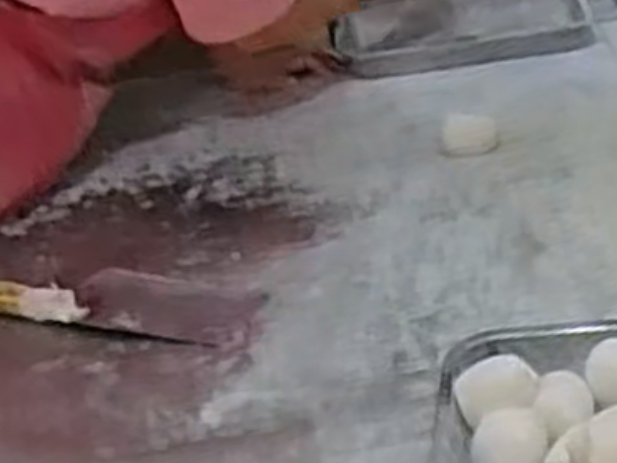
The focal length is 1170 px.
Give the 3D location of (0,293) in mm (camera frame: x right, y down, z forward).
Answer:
(-290, 62, 1215)

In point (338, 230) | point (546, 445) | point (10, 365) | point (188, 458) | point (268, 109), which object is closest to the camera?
point (546, 445)

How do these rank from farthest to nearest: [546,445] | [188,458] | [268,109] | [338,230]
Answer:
[268,109], [338,230], [188,458], [546,445]

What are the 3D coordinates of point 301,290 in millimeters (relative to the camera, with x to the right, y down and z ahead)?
(-5, 56, 1135)

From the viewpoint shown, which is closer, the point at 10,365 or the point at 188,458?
the point at 188,458

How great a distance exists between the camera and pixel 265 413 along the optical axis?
96.2 cm

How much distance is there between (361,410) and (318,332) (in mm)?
141

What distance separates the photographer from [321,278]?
3.764ft

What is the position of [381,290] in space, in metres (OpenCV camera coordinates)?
(0.069, 0.055, 1.106)

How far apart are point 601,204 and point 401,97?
1.419ft

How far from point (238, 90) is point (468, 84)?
320 mm

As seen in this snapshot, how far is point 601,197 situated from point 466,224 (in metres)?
0.146

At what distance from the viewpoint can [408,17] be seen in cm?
178.7

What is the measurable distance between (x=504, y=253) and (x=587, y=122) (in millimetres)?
320

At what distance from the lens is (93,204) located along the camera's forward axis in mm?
1410

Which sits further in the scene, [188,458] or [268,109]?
[268,109]

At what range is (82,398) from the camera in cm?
103.4

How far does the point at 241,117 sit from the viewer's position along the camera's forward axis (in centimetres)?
159.8

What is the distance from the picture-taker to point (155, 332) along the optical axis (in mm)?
1127

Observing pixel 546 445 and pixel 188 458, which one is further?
pixel 188 458

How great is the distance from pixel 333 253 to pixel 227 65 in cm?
59.9

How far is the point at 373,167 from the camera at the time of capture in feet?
4.429

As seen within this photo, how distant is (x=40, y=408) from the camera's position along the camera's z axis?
40.58 inches
